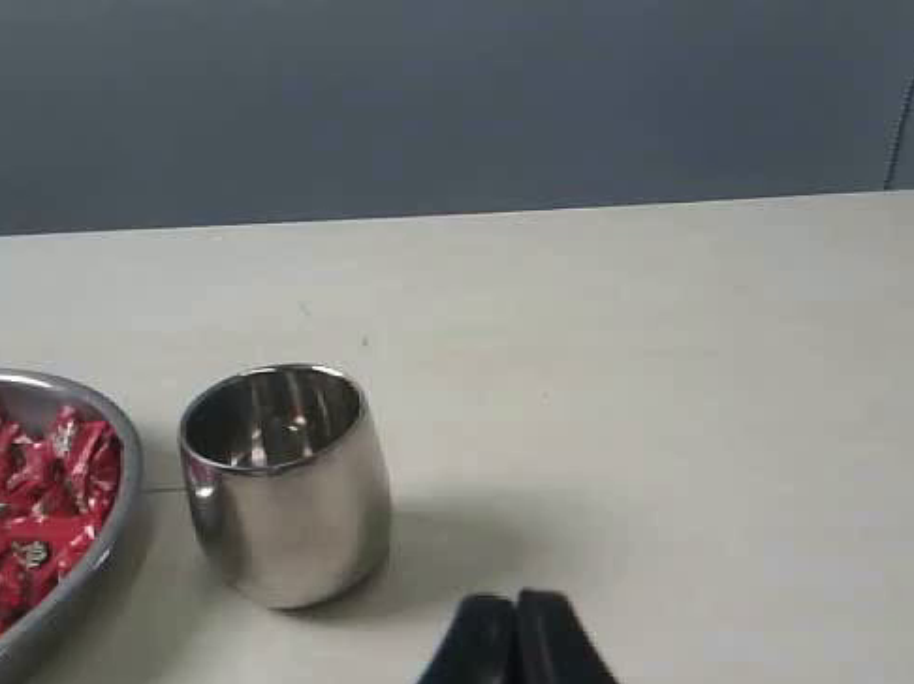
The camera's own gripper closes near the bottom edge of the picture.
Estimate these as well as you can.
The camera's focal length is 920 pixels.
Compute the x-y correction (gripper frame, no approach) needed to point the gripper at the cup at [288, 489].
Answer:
Left: 3.0 in / down: 2.5 in
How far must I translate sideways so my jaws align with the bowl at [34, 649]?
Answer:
Left: 6.4 in
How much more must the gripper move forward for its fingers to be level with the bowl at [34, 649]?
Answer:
6.7 in
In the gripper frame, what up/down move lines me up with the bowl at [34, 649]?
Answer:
Down: 4.6 in
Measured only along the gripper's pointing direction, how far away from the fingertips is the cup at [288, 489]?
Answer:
7.3 in
